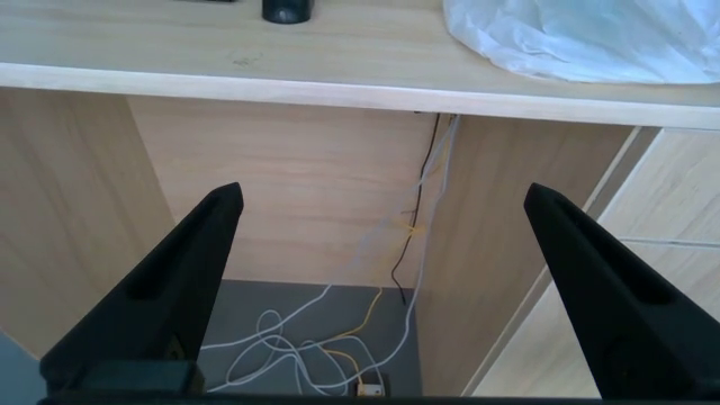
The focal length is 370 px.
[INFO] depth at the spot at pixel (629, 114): 27 cm
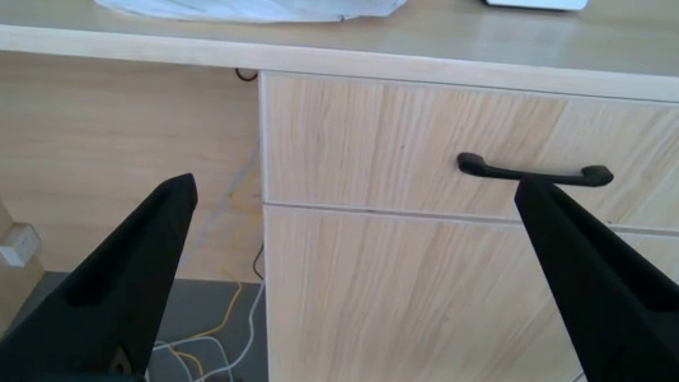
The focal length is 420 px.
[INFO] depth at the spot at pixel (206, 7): 29 cm
